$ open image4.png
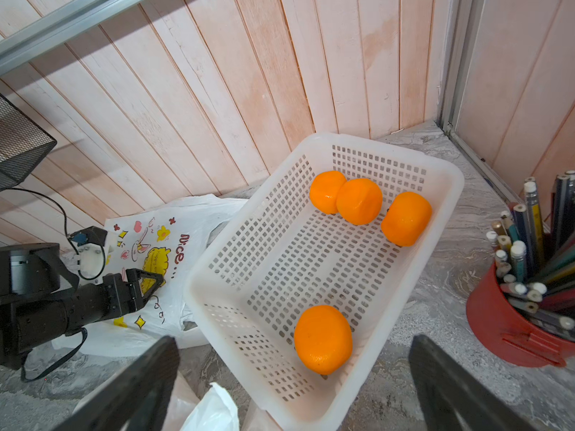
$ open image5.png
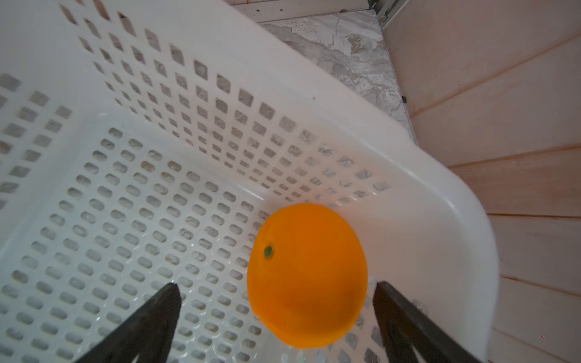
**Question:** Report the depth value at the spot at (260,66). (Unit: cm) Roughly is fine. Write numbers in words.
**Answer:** Eight centimetres.

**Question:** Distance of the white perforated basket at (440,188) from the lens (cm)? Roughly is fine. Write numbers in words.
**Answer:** Nine centimetres.

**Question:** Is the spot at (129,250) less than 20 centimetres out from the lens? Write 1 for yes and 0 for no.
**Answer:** 1

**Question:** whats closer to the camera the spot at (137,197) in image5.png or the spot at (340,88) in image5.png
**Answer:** The spot at (340,88) in image5.png.

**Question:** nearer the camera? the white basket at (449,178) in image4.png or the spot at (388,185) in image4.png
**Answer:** The white basket at (449,178) in image4.png.

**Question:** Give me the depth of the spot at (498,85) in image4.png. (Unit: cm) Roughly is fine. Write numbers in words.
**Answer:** Thirty-seven centimetres.

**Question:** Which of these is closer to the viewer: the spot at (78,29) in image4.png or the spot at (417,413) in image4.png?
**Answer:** The spot at (417,413) in image4.png.

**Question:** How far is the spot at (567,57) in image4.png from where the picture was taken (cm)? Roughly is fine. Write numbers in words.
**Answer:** Twenty-seven centimetres.

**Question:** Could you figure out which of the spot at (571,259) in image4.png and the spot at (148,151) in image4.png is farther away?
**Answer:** The spot at (148,151) in image4.png.

